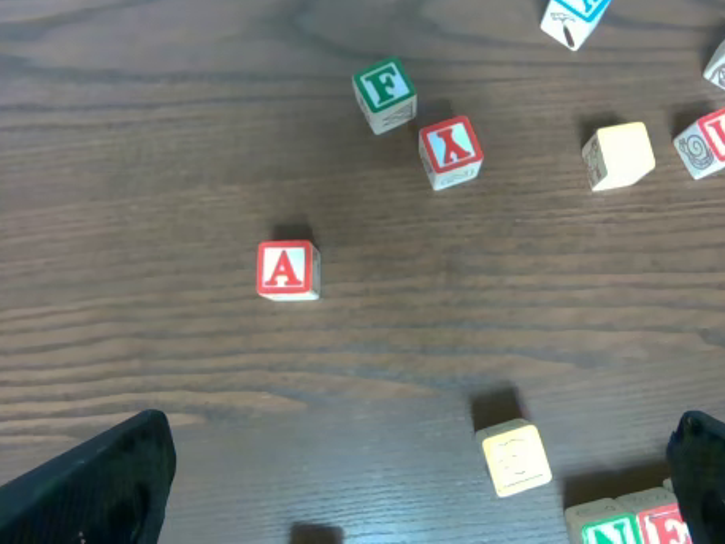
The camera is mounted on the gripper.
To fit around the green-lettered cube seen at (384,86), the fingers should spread 3.4 cm.
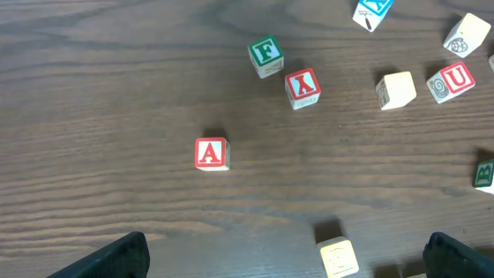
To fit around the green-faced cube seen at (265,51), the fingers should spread 3.4 cm.
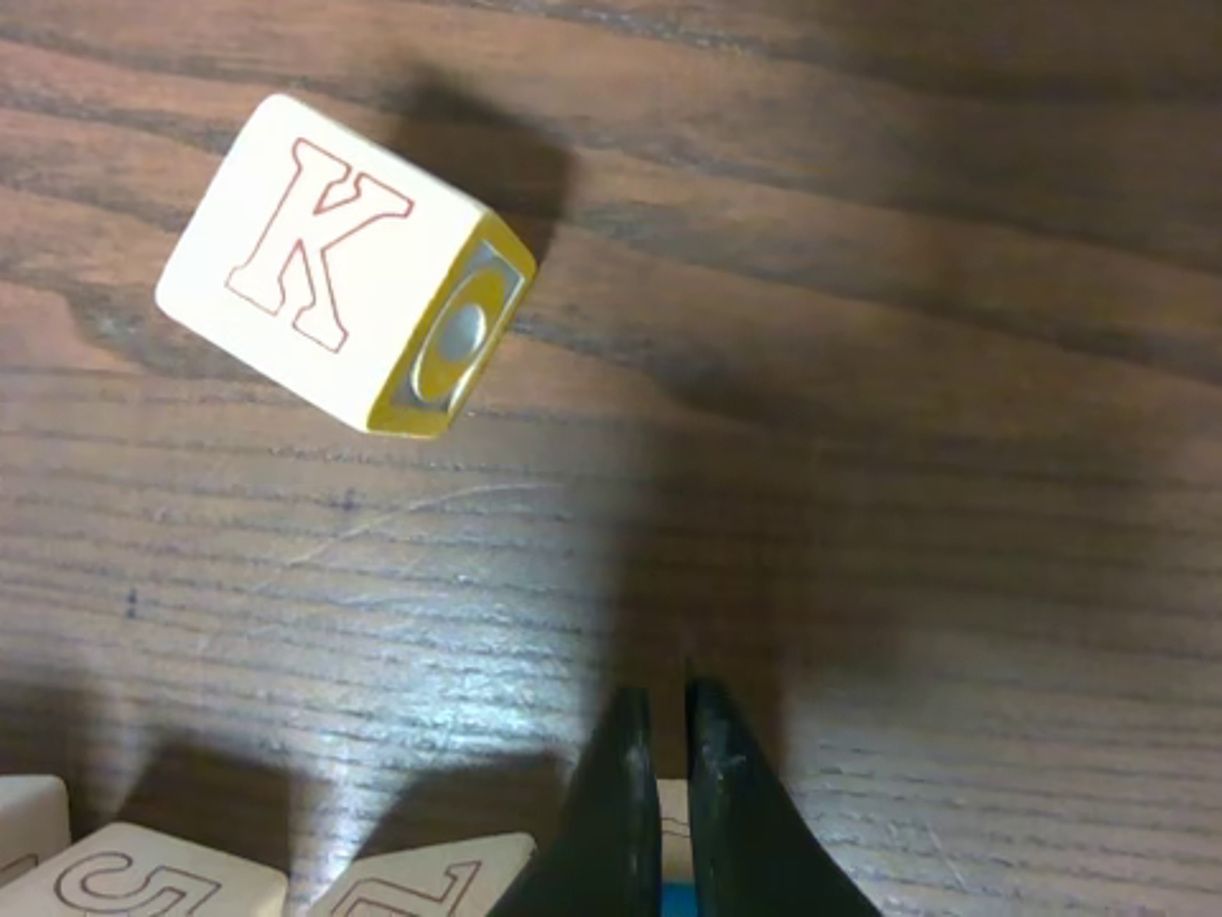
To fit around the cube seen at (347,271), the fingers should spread 4.0 cm.
